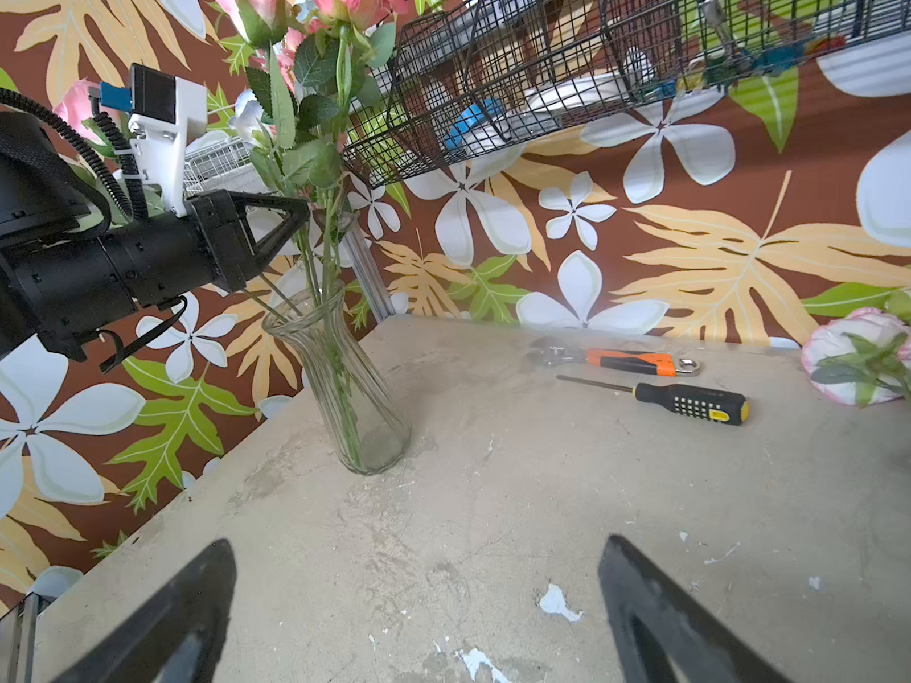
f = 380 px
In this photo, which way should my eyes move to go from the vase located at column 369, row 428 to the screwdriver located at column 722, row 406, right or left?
right

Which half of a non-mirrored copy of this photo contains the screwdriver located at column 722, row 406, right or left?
right

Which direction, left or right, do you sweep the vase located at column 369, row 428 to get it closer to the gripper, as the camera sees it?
right

